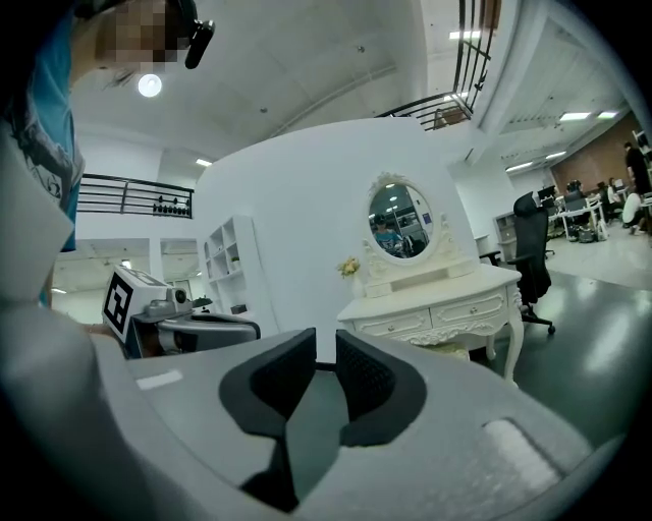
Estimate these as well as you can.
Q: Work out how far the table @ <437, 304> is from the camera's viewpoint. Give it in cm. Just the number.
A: 62
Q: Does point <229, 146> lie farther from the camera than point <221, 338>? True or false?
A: true
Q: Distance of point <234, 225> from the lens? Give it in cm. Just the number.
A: 155
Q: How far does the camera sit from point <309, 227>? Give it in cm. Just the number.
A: 139
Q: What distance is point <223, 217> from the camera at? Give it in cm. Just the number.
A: 207
